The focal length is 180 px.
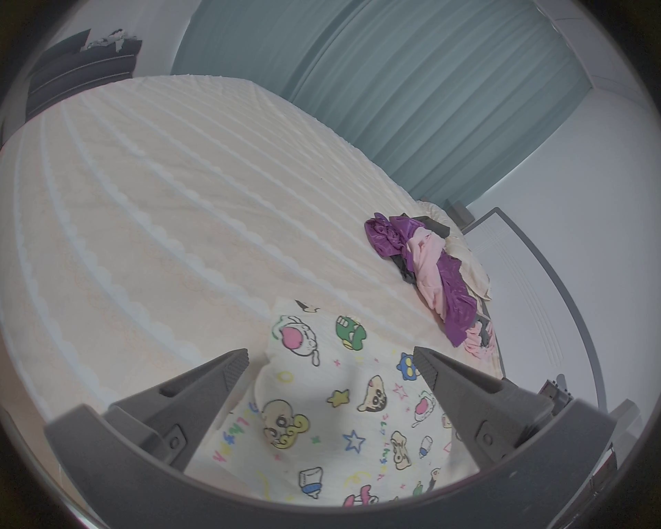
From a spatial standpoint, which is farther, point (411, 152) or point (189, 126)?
point (411, 152)

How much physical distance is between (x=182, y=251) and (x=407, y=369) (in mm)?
328

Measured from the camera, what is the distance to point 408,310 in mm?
352

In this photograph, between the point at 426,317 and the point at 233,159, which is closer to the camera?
the point at 233,159

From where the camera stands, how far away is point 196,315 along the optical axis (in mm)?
142

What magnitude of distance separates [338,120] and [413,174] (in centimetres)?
75.2

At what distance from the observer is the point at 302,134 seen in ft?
1.94

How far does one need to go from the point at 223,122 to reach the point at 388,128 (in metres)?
1.25

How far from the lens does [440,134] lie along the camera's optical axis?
1042mm

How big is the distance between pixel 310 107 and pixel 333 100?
0.19 meters

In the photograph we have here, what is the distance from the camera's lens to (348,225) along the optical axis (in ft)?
1.29

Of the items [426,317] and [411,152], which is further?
[411,152]

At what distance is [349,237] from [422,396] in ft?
1.03

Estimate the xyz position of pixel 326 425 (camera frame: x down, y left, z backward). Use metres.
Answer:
(0.146, 0.003, -0.128)

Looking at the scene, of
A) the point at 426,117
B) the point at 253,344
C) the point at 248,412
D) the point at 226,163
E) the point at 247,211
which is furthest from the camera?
the point at 426,117

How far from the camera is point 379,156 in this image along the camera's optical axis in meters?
1.29

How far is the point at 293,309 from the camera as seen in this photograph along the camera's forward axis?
0.20 m

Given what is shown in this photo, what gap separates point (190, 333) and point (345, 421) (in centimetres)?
16.7

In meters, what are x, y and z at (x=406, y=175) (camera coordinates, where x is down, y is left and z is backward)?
(-0.752, -0.645, -1.335)

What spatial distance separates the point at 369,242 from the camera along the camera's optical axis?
0.41 m

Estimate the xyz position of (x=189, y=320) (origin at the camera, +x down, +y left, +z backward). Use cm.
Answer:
(5.2, 13.0, -13.6)

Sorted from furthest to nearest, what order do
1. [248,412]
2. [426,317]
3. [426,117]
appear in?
[426,117] → [426,317] → [248,412]

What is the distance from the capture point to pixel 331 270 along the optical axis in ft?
0.93
